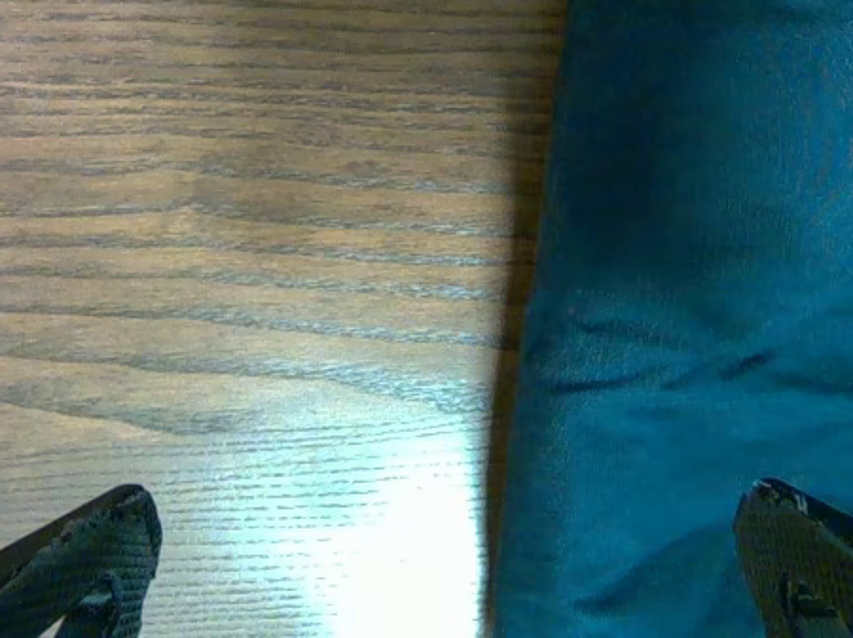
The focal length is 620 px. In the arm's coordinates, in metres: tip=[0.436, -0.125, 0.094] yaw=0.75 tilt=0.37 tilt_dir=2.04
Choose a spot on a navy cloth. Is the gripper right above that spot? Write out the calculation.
Navy cloth: pixel (797, 241)
Spot straight below the gripper: (413, 371)
Gap right in the image ≈ 0.124 m
Gap up in the image ≈ 0.043 m
Image right, in the arm's axes = (cos(yaw), sin(yaw)) = (cos(0.75), sin(0.75)) = (0.732, 0.682)
Image up, in the arm's axes = (-sin(yaw), cos(yaw)) = (-0.682, 0.732)
Move = gap right · image right + gap up · image up = 0.124 · (0.732, 0.682) + 0.043 · (-0.682, 0.732) = (0.061, 0.116) m
Goal = tip + move = (0.436, -0.125) + (0.061, 0.116) = (0.497, -0.009) m
Distance to move = √(0.061² + 0.116²) = 0.131 m
Lined up (within 0.02 m)? 0.131 ≥ 0.02, so no
